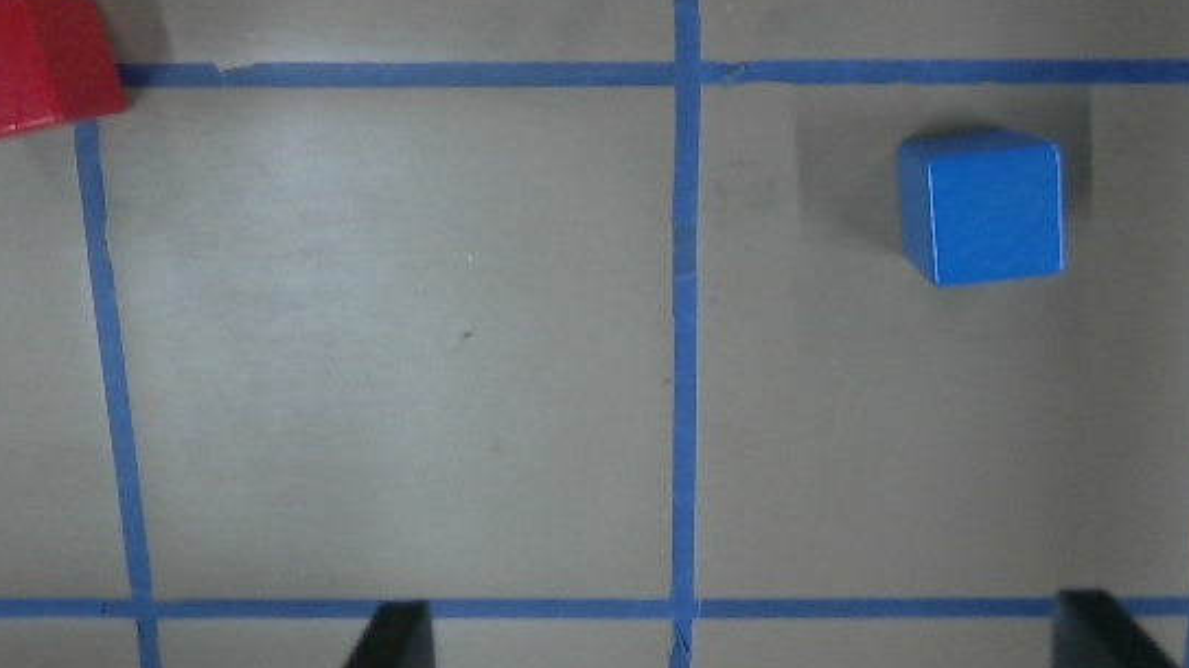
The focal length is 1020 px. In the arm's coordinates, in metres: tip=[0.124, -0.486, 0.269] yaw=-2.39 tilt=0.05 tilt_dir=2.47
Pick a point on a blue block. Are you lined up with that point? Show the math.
Blue block: pixel (979, 191)
Where the gripper would land: (689, 289)
Error right in the picture ~ 0.105 m
Error up in the picture ~ 0.044 m
Picture right, in the arm's axes = (cos(yaw), sin(yaw)) = (cos(-2.39), sin(-2.39)) = (-0.731, -0.683)
Picture up, in the arm's axes = (-sin(yaw), cos(yaw)) = (0.683, -0.731)
Move = error right * picture right + error up * picture up = 0.105 * (-0.731, -0.683) + 0.044 * (0.683, -0.731) = (-0.047, -0.104) m
Goal = tip + move = (0.124, -0.486) + (-0.047, -0.104) = (0.077, -0.590) m
Distance to move = sqrt((-0.047)**2 + (-0.104)**2) = 0.114 m
Lined up (within 0.02 m)? 0.114 >= 0.02, so no
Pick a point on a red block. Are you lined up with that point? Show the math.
Red block: pixel (36, 66)
Where the gripper would land: (689, 289)
Error right in the picture ~ -0.233 m
Error up in the picture ~ 0.097 m
Picture right, in the arm's axes = (cos(yaw), sin(yaw)) = (cos(-2.39), sin(-2.39)) = (-0.731, -0.683)
Picture up, in the arm's axes = (-sin(yaw), cos(yaw)) = (0.683, -0.731)
Move = error right * picture right + error up * picture up = -0.233 * (-0.731, -0.683) + 0.097 * (0.683, -0.731) = (0.237, 0.088) m
Goal = tip + move = (0.124, -0.486) + (0.237, 0.088) = (0.361, -0.398) m
Distance to move = sqrt(0.237**2 + 0.088**2) = 0.253 m
Lined up (within 0.02 m)? 0.253 >= 0.02, so no
